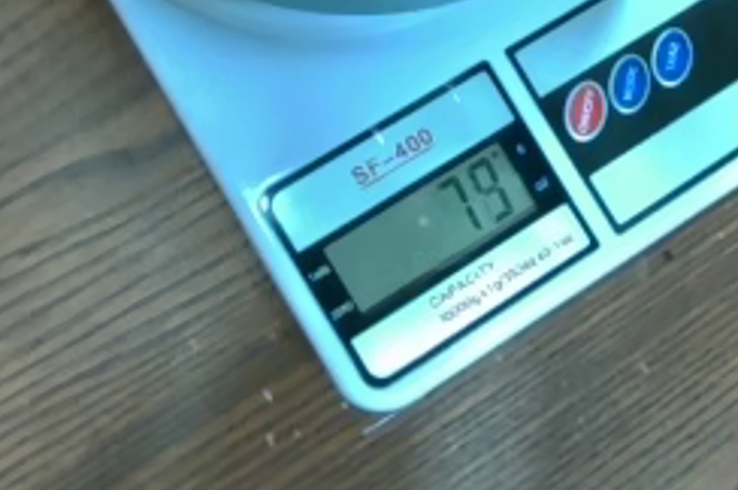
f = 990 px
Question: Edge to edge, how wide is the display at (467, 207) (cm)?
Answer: 2.0cm.

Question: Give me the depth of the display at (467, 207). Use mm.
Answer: 247mm.

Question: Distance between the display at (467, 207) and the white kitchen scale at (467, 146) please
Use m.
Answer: 0.015m.

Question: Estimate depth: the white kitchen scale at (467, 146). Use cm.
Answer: 25.0cm.

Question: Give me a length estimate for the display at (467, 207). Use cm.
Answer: 5.1cm.

